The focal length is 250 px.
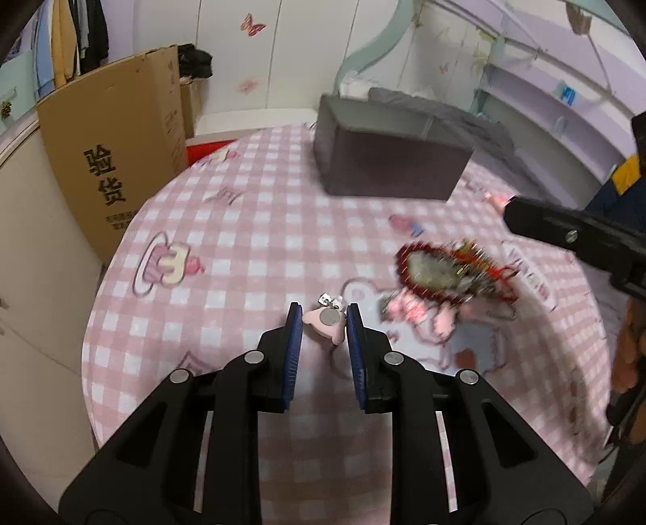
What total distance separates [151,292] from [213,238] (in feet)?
0.195

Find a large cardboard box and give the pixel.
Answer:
(117, 161)

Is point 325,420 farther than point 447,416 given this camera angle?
Yes

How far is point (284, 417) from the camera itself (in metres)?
0.100

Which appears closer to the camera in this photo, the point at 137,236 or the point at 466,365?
the point at 466,365

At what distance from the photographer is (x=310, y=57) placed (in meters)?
1.039

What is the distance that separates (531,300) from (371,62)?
4.762ft

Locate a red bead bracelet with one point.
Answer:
(439, 270)

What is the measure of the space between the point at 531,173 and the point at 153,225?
160.1cm

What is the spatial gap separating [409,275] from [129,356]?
0.188 metres

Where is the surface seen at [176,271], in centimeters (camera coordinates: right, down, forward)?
(-9.7, 1.5, 14.3)

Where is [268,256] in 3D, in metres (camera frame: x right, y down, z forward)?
(-0.037, 0.005, 0.164)

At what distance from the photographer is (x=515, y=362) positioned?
13.2 cm

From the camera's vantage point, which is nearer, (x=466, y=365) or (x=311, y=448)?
(x=311, y=448)

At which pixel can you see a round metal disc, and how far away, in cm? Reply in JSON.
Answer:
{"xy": [326, 322], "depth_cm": 12.9}

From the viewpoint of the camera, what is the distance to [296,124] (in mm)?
314

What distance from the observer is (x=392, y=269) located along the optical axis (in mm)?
174

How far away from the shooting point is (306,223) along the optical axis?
19.0 centimetres

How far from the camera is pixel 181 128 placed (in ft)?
2.423

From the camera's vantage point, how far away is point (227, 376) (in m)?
0.066
